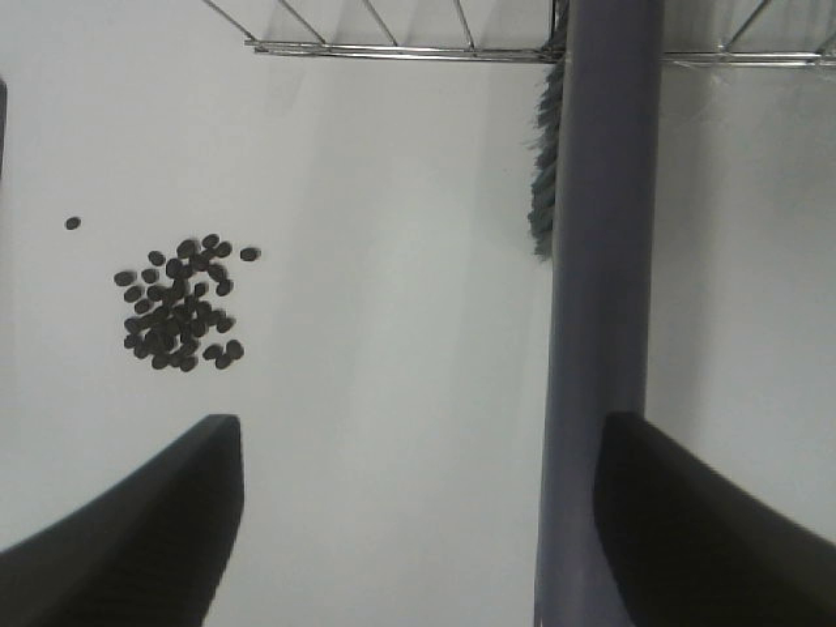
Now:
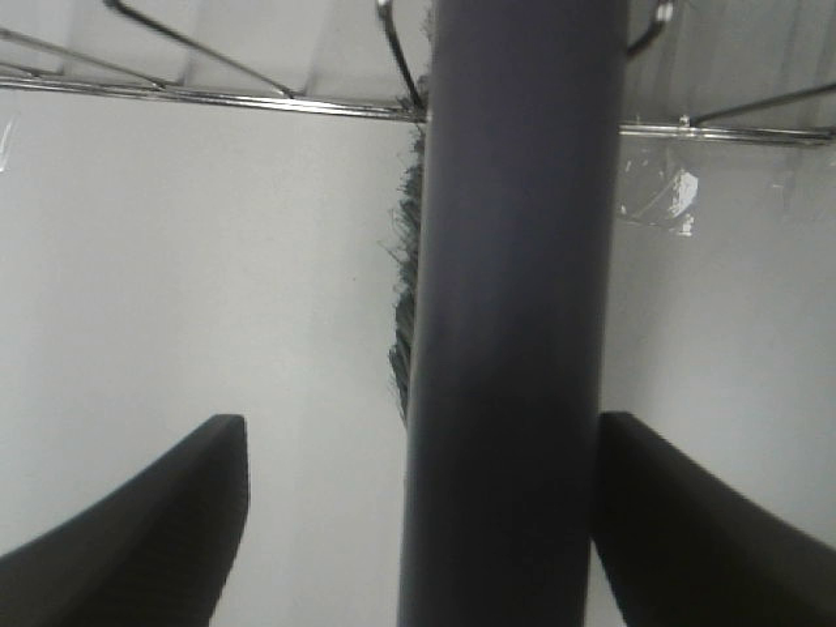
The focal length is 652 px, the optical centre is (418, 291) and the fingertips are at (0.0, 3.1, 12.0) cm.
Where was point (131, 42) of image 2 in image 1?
[374, 22]
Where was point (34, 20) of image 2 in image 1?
[319, 9]
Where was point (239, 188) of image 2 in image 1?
[434, 113]
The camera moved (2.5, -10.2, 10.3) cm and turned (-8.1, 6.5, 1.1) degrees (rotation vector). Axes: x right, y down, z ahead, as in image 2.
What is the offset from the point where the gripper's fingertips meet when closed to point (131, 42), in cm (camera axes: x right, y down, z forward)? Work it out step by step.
In image 1: (374, 22)
Lens distortion: small
With the camera's turn undone = (374, 22) rotated by (8.1, -6.5, -1.1) degrees = (286, -97)
Parallax in x = 286 - 131 = 155 px
Pixels from centre = 286 - 418 = -132 px
Depth = (focal length * move right - pixels from centre * move ahead) / parallax = (652 * 2.5 - (-132) * 10.3) / 155 = (1630 - (-1359.6)) / 155 = 2989.6 / 155 = 19.3 cm
Right of the camera = (x - centre x) * depth / focal length = (131 - 418) * 19.3 / 652 = -8.5 cm
Down from the camera = (y - centre y) * depth / focal length = (42 - 291) * 19.3 / 652 = -7.4 cm
From the fingertips = (right, down, depth) - fingertips = (-8.5, -7.4, 19.3) - (0.0, 3.1, 12.0) = (-8.5, -10.5, 7.3) cm
Is that point where the fingertips would close? no
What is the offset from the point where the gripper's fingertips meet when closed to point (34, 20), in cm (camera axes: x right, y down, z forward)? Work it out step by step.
In image 1: (319, 9)
Lens distortion: small
With the camera's turn undone = (319, 9) rotated by (8.1, -6.5, -1.1) degrees = (224, -115)
Parallax in x = 224 - 34 = 190 px
Pixels from centre = 224 - 418 = -194 px
Depth = (focal length * move right - pixels from centre * move ahead) / parallax = (652 * 2.5 - (-194) * 10.3) / 190 = (1630 - (-1998.2)) / 190 = 3628.2 / 190 = 19.1 cm
Right of the camera: about -11.1 cm
Down from the camera: about -7.8 cm
From the fingertips = (right, down, depth) - fingertips = (-11.1, -7.8, 19.1) - (0.0, 3.1, 12.0) = (-11.1, -10.9, 7.1) cm
Is that point where the fingertips would close? no
